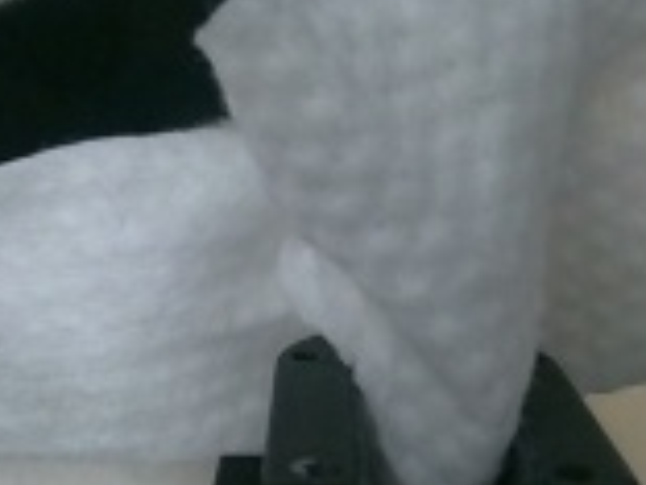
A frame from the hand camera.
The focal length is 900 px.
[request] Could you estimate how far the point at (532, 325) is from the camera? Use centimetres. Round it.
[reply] 8 centimetres
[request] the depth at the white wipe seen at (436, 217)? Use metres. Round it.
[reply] 0.08 metres
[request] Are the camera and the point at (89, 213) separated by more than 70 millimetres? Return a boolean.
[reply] true
